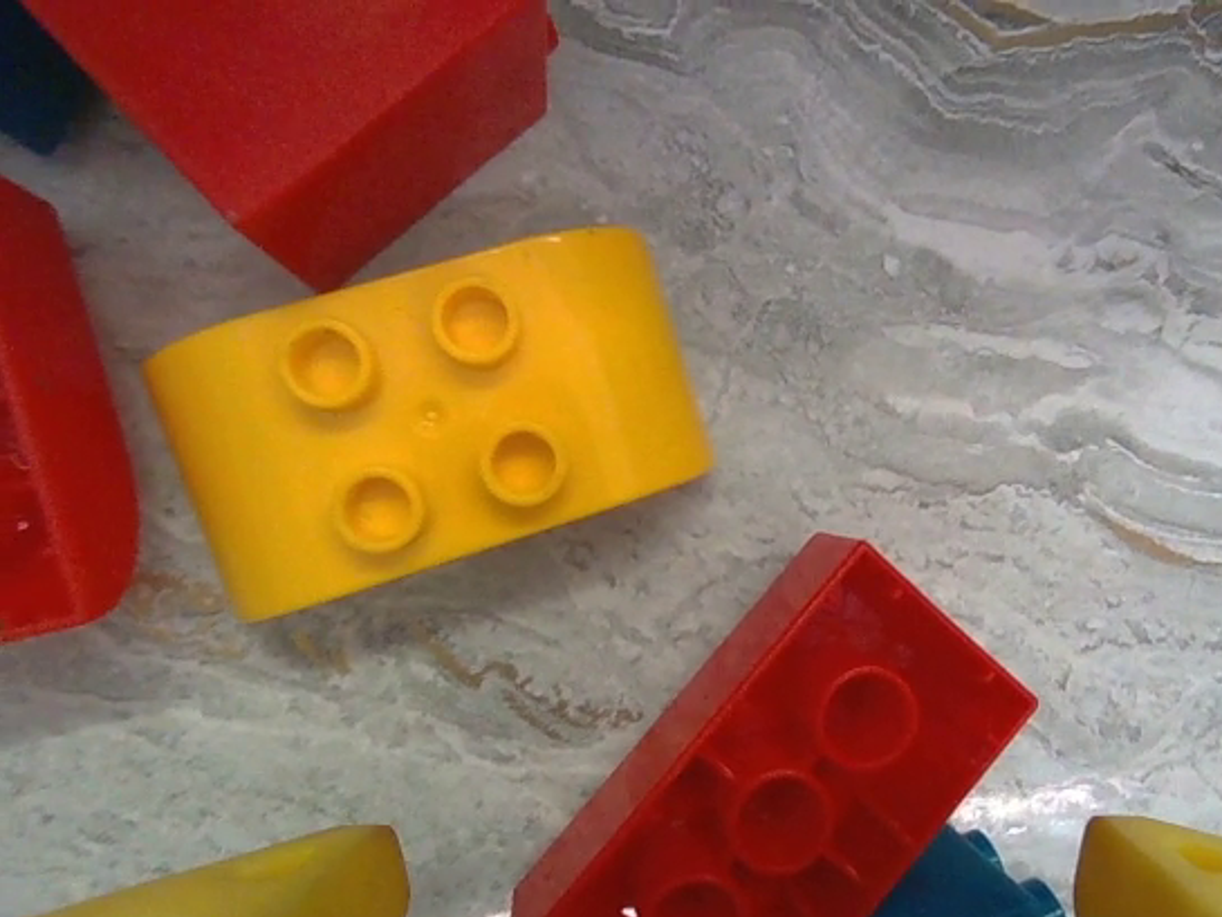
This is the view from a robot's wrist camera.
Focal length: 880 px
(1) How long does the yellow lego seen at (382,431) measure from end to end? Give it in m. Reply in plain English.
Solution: At full length, the yellow lego seen at (382,431) measures close to 0.059 metres.
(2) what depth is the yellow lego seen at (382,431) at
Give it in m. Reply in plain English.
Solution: The depth of the yellow lego seen at (382,431) is 0.095 metres.
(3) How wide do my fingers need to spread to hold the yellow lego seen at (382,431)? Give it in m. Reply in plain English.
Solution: The yellow lego seen at (382,431) has a width of 0.031 metres.
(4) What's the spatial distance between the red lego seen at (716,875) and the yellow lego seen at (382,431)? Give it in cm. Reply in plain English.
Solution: The estimated distance from the yellow lego seen at (382,431) to the red lego seen at (716,875) is 6.1 centimetres.
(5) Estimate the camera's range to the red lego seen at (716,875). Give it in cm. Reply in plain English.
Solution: The depth of the red lego seen at (716,875) is 9.9 centimetres.
